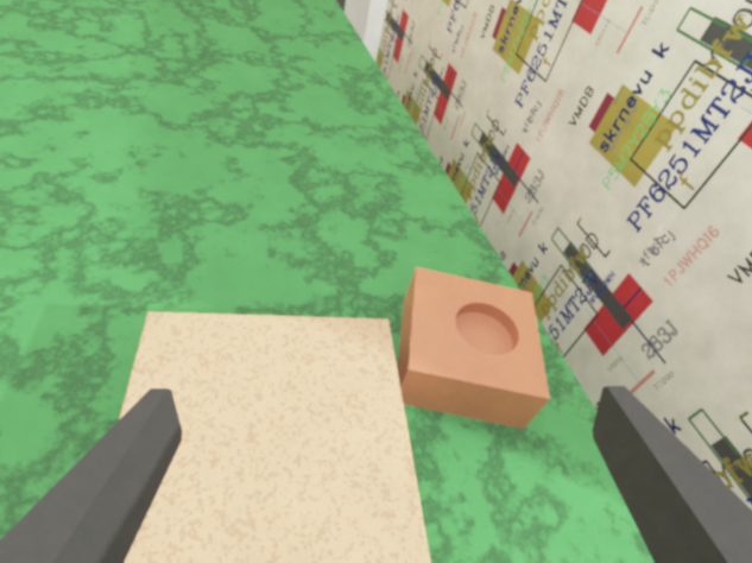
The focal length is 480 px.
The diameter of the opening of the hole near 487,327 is 4.9 cm.
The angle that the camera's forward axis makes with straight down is 45 degrees.
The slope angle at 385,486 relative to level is 0 degrees.
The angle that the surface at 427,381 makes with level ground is 90 degrees.
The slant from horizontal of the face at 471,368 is 0 degrees.
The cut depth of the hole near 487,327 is 1.2 cm.
